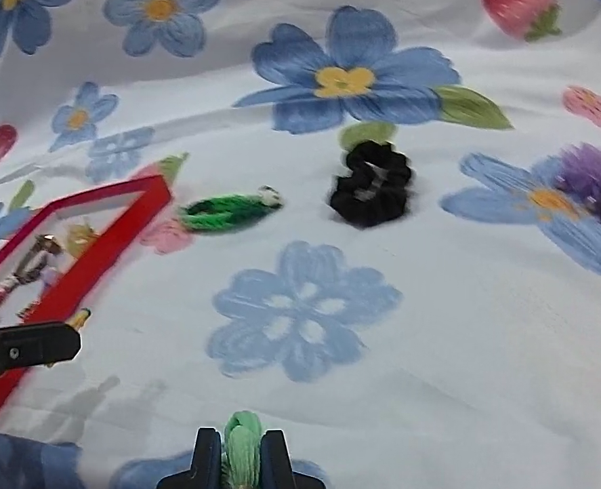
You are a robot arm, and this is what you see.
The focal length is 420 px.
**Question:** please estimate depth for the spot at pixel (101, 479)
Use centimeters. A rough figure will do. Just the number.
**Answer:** 14

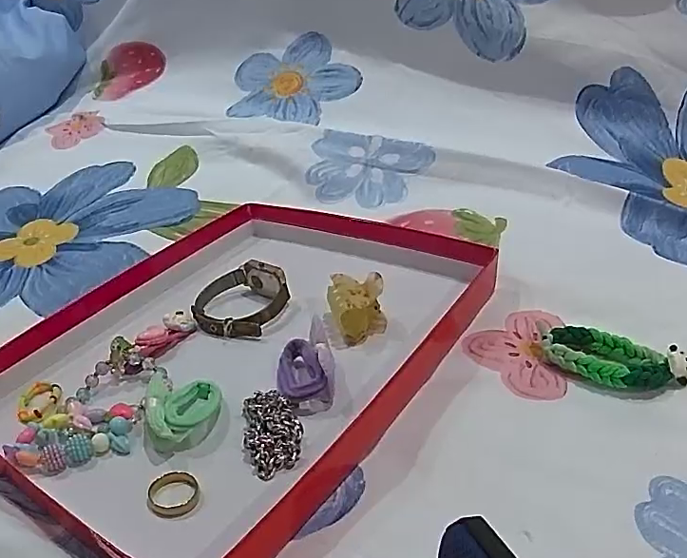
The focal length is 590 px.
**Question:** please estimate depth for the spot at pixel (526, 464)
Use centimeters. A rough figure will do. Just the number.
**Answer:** 25

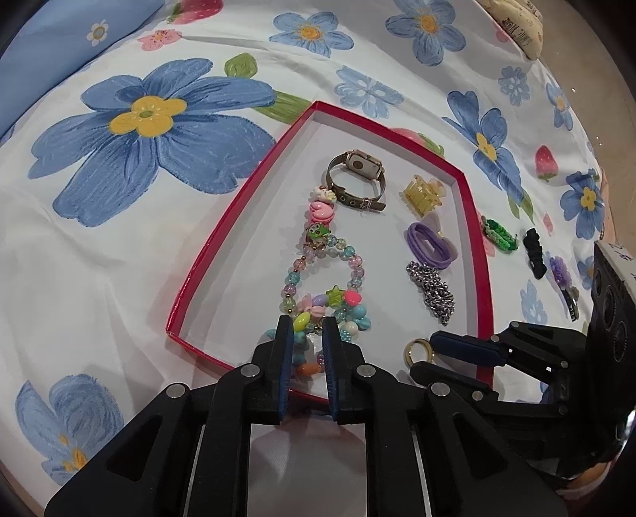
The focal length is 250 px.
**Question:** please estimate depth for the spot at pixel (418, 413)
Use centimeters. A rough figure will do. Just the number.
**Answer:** 6

